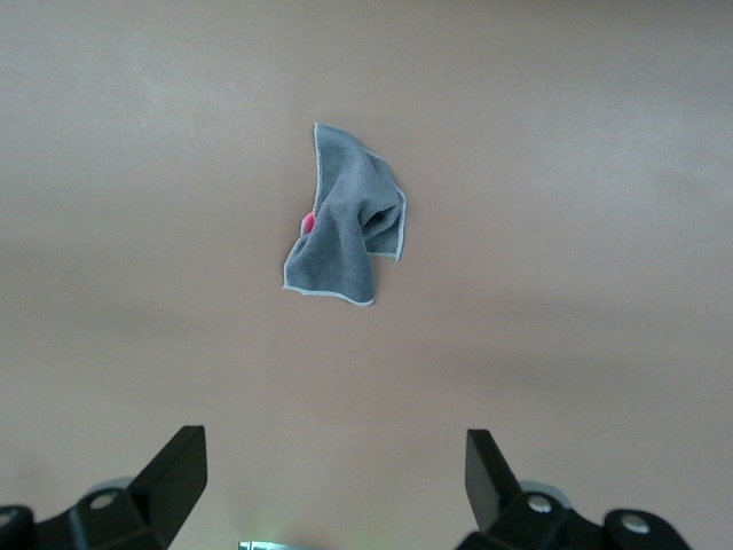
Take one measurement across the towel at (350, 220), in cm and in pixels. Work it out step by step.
Physical span ~ 19.1 cm
Edges: (334, 296), (366, 149)
Span in pixels = sqrt((366 - 334)**2 + (296 - 149)**2) = 150 px
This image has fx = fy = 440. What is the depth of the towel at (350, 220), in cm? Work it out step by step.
Distance from the camera = focal length * physical span / span in pixels = 440 * 19.1 / 150 = 56.0 cm
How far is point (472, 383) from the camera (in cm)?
61.1
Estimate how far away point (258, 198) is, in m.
0.562
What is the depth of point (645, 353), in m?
0.599
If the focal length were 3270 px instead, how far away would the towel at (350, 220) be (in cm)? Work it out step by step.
Distance from the camera = focal length * physical span / span in pixels = 3270 * 19.1 / 150 = 416.4 cm
